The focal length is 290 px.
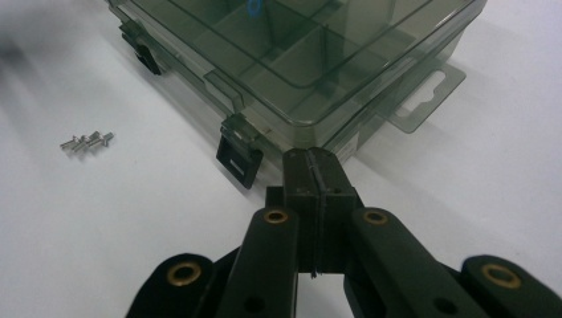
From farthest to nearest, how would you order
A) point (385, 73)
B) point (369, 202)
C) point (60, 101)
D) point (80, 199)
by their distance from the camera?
1. point (60, 101)
2. point (80, 199)
3. point (369, 202)
4. point (385, 73)

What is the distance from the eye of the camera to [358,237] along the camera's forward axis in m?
0.068

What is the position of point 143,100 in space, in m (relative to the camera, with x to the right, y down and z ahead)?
(-0.096, -0.041, 0.201)

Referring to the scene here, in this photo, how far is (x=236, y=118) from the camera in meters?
0.134

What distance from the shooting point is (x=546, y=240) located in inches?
4.91

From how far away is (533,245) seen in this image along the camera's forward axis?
12.5cm

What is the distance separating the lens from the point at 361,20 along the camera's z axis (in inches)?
6.32

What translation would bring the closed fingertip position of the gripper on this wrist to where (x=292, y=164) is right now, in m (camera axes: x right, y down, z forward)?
(-0.005, -0.005, -0.021)

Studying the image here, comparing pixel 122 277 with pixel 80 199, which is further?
pixel 80 199

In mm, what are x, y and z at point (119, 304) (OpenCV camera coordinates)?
(-79, 72, 141)

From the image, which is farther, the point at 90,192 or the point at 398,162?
the point at 90,192

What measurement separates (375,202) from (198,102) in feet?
0.419

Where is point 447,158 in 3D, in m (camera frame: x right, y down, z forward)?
(0.086, 0.000, 0.148)

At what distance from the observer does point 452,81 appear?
0.416 feet

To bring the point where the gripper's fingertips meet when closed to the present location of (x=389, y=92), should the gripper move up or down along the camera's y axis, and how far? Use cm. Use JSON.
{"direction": "up", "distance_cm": 3.6}

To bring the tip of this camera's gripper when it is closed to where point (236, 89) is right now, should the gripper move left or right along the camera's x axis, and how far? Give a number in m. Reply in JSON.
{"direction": "left", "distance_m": 0.026}

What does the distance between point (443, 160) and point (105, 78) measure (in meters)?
0.237

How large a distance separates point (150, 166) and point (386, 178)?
0.137m

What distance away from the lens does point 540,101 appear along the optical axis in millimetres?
154

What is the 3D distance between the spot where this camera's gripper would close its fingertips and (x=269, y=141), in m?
0.022

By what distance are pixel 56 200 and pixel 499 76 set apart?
27.4 cm

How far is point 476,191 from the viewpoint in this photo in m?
0.139

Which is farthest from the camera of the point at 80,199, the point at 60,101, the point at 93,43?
the point at 93,43

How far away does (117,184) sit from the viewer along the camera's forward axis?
0.568ft

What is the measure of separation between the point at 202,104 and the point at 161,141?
1.40 inches

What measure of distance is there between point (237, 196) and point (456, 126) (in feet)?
0.409

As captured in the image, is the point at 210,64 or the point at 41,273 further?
the point at 41,273
